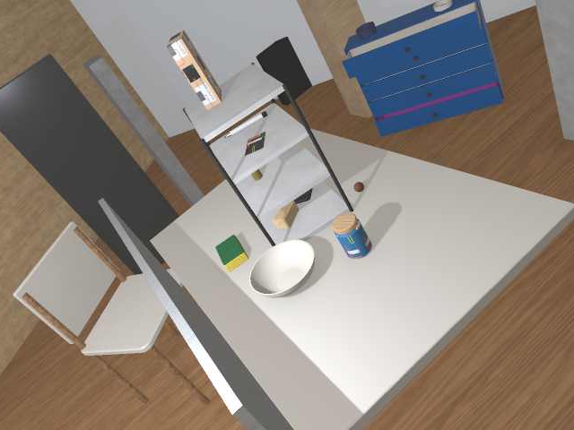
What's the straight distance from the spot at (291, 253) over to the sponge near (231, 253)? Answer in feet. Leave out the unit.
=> 0.7
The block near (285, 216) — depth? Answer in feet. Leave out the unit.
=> 4.6
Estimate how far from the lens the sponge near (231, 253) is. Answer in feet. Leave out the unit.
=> 4.6
